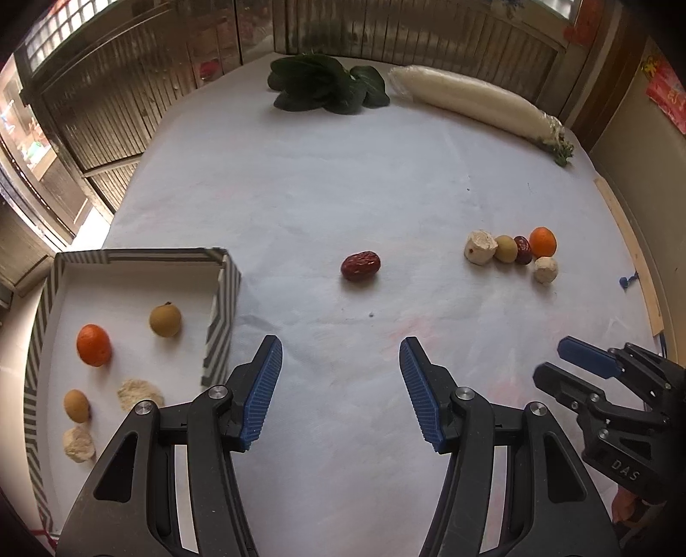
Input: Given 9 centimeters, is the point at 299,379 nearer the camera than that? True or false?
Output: False.
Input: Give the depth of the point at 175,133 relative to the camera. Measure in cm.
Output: 28.4 centimeters.
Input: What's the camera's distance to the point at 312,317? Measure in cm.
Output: 17.8 centimeters.
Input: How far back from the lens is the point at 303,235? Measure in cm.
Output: 20.8 centimeters.
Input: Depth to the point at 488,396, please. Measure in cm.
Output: 15.6 centimeters.
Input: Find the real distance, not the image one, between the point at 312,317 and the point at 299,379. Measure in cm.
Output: 4.3 centimeters.
